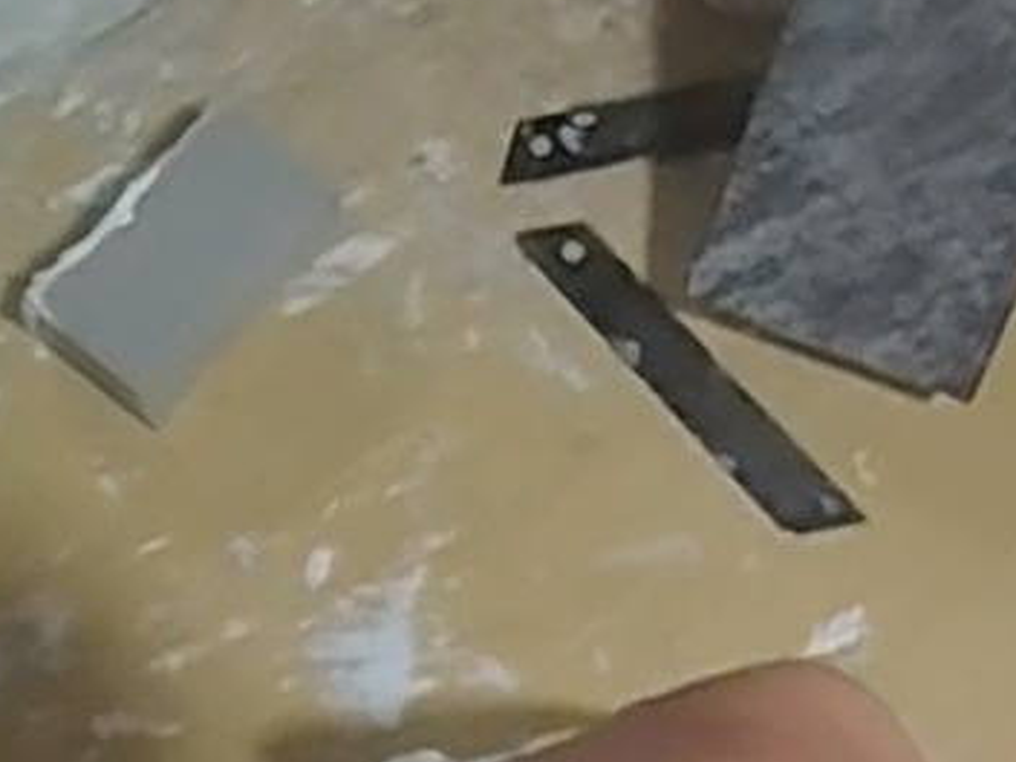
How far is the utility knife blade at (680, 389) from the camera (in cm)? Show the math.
Edges: (544, 228), (830, 529)
True size ≈ 9.7 cm
Size in pixels = √((830 - 544)² + (529 - 228)²) = 415 px
Focal length ≈ 2020 px
Distance = focal length × true size / size in pixels = 2020 × 9.7 / 415 = 47.2 cm
